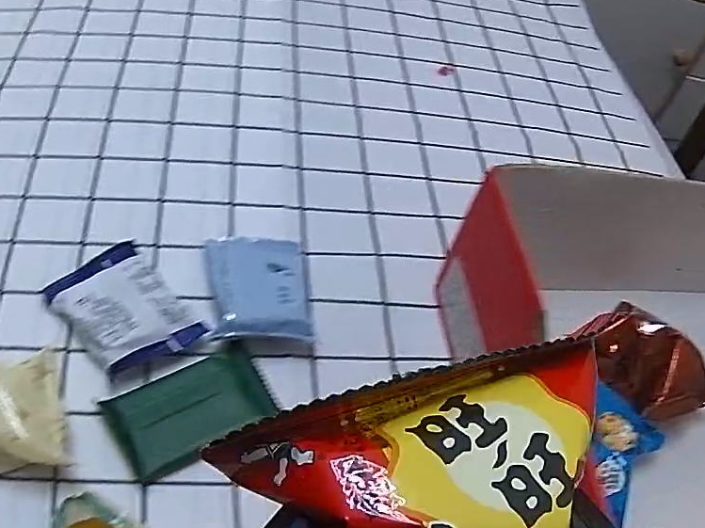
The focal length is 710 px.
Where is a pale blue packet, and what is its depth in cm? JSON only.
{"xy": [256, 280], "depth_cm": 40.0}
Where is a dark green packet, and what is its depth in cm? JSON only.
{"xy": [162, 424], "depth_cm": 34.3}
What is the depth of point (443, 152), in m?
0.540
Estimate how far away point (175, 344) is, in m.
0.371
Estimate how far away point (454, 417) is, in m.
0.138
